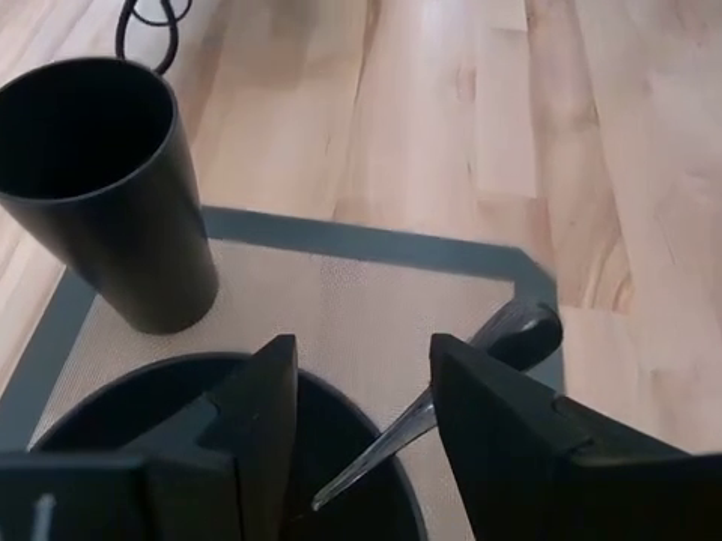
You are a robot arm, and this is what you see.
How much does the wrist need to advance for the fingertips to be even with the dark cup at 75,143?
A: 44.1 centimetres
B: 84.0 centimetres
C: 23.1 centimetres
D: 12.1 centimetres
Answer:
D
The black bowl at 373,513 — depth?
A: 18.1 centimetres
B: 28.5 centimetres
C: 11.5 centimetres
D: 44.8 centimetres
Answer:
A
Relative to the hand, does the dark cup at 75,143 fall on the left or right?
A: left
B: right
Answer:
A
The black bowl sideways from the fingers: how far?
Answer:
0.9 centimetres to the right
